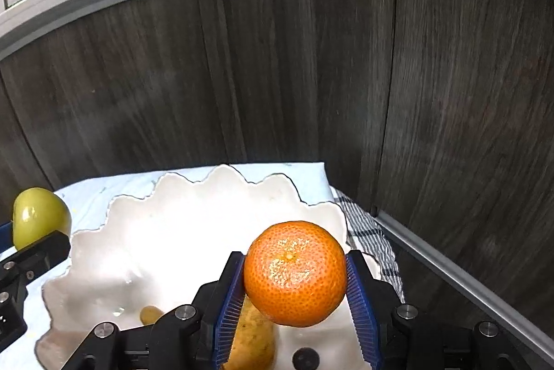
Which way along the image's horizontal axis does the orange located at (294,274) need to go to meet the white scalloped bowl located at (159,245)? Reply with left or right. Left.
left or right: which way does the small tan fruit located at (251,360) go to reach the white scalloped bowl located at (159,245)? Left.
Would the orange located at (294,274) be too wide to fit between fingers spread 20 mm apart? Yes.
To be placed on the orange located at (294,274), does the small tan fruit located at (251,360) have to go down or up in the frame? Up.
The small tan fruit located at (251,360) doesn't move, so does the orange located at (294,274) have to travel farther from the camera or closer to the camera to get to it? Farther.
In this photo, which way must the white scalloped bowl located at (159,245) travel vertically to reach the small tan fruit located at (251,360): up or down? Down.
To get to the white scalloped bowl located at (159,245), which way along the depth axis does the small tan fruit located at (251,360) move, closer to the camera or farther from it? Farther.
